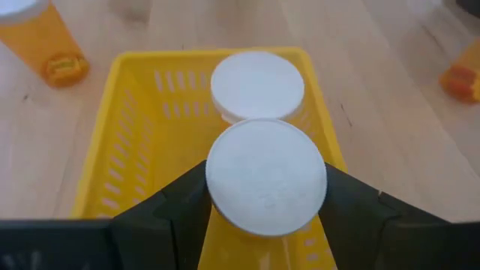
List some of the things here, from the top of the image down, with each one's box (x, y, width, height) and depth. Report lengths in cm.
1. orange pill bottle: [0, 0, 89, 88], 15.8 cm
2. yellow plastic basket: [74, 47, 271, 223], 17.1 cm

